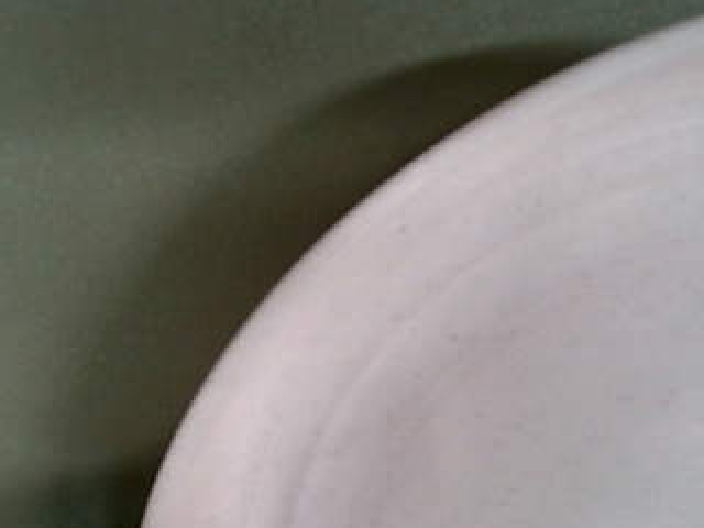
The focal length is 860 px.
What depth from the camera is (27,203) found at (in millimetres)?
127

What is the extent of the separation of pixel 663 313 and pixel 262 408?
0.066 metres

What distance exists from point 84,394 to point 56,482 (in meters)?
0.018

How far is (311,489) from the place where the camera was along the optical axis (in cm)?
13.8

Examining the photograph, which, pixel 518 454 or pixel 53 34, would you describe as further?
pixel 518 454

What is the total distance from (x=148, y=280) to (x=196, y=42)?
1.46 inches

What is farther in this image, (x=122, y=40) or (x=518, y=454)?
(x=518, y=454)

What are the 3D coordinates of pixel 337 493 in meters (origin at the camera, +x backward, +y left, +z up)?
(-0.140, 0.002, -0.038)

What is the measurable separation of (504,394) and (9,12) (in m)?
0.095

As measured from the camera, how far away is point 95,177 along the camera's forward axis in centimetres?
12.9

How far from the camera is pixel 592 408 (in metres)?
0.145

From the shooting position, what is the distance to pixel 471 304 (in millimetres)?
135

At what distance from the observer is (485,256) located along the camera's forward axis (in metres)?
0.132

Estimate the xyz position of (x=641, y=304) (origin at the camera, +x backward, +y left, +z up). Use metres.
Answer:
(-0.141, -0.045, -0.007)

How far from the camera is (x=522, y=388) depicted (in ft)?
0.465

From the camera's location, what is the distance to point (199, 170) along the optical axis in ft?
0.435

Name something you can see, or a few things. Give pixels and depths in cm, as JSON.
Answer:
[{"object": "pink plate", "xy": [597, 480], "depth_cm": 15.1}]
